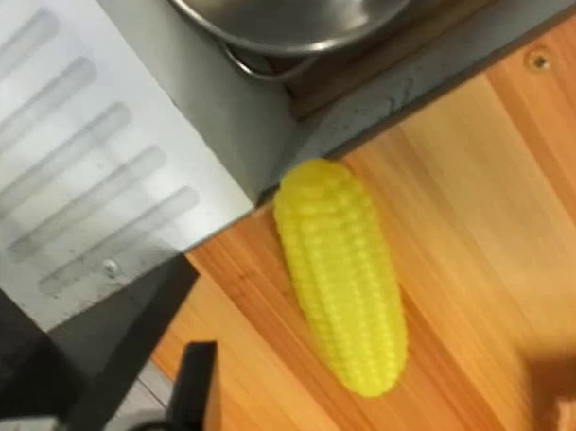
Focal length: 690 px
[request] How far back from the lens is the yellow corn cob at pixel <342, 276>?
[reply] About 22.1 cm.
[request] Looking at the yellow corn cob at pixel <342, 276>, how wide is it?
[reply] Around 3.5 cm across.
